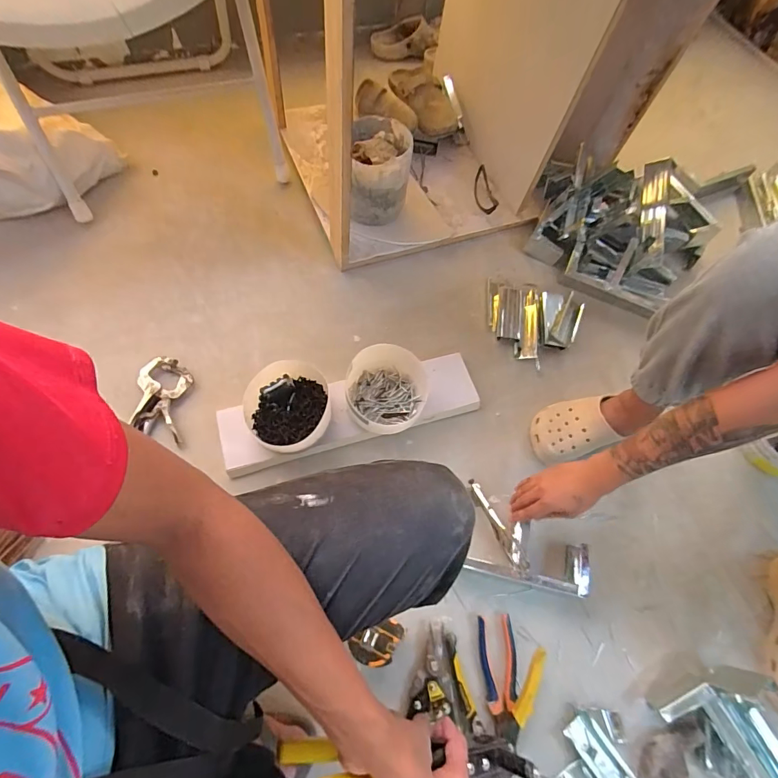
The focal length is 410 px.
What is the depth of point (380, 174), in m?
0.864
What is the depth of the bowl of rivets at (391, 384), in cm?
77.4
